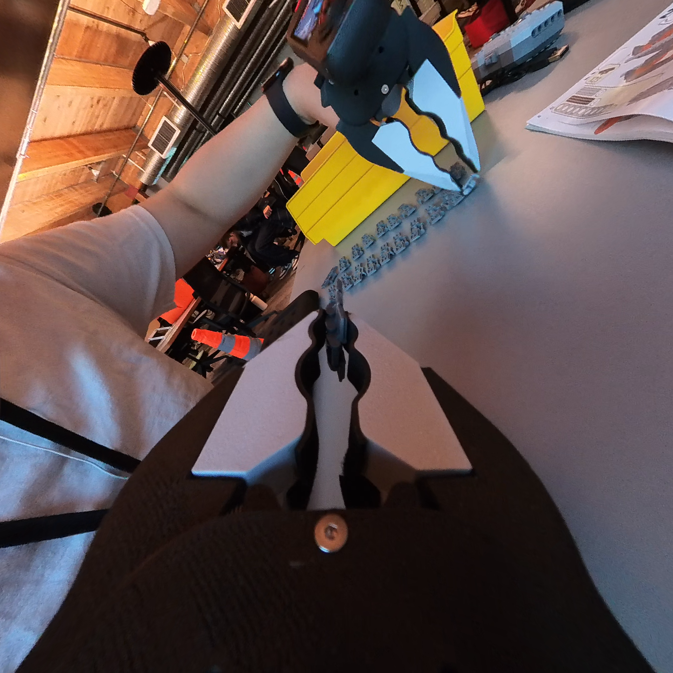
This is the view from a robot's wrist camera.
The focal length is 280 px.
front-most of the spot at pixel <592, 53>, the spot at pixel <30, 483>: The spot at pixel <30, 483>
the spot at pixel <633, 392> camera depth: 106 millimetres
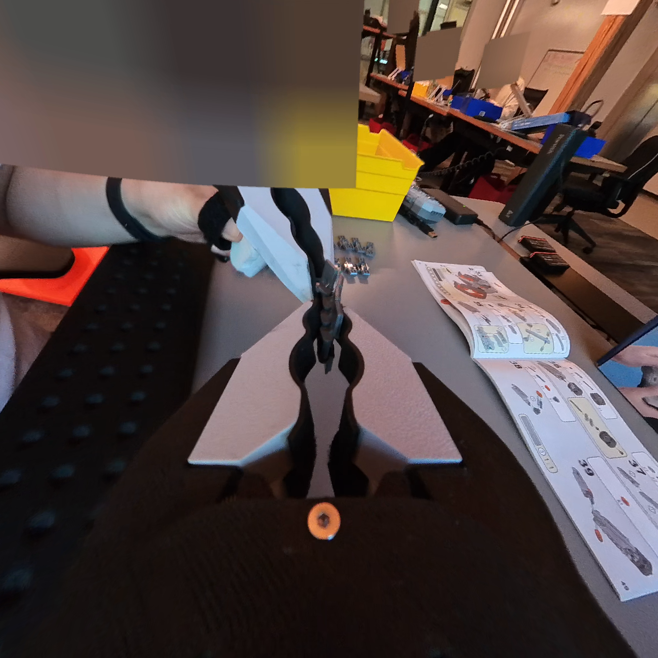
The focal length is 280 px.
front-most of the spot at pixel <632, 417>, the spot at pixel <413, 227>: The spot at pixel <632, 417>
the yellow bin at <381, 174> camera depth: 428 millimetres
